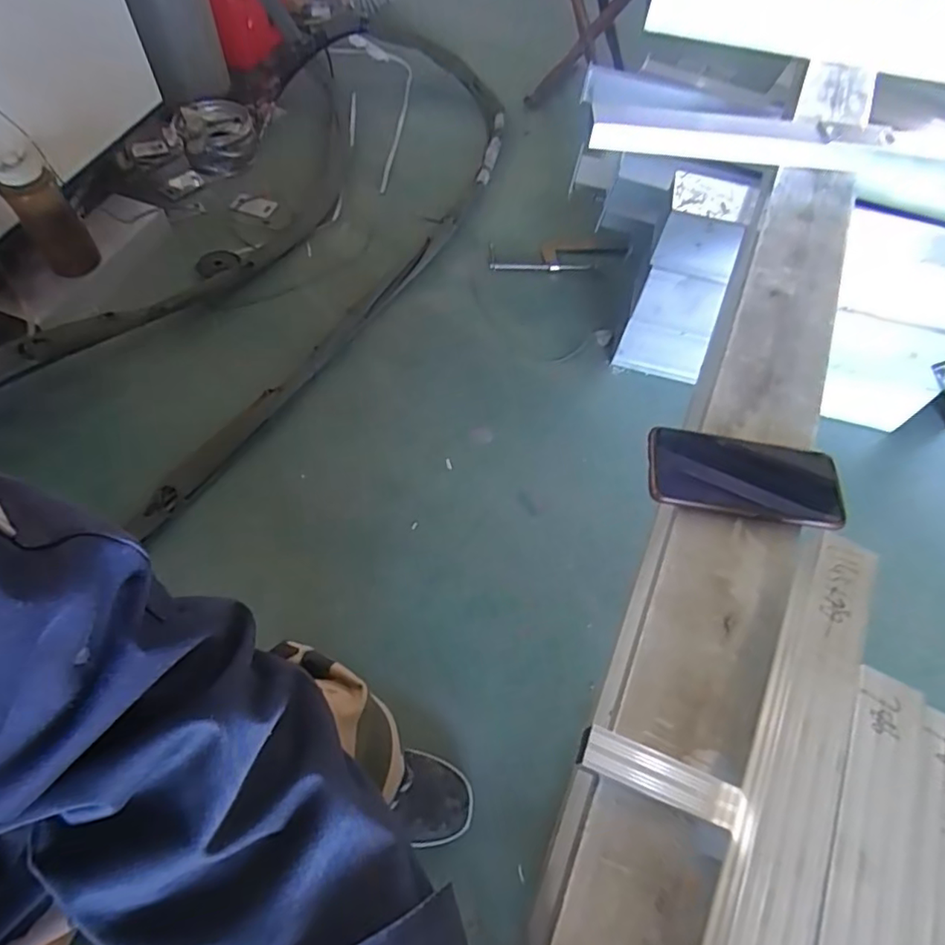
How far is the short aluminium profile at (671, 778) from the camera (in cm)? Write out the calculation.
Edges: (581, 743), (743, 815)
Actual size parallel to the image plane ≈ 11.1 cm
Apparent size = √((743 - 581)² + (815 - 743)²) = 177 px
Focal length ≈ 580 px
Depth = focal length × actual size / apparent size = 580 × 11.1 / 177 = 36.4 cm
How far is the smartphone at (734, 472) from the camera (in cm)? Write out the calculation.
Edges: (647, 463), (842, 495)
Actual size parallel to the image plane ≈ 16.7 cm
Apparent size = √((842 - 647)² + (495 - 463)²) = 198 px
Depth = focal length × actual size / apparent size = 580 × 16.7 / 198 = 48.9 cm
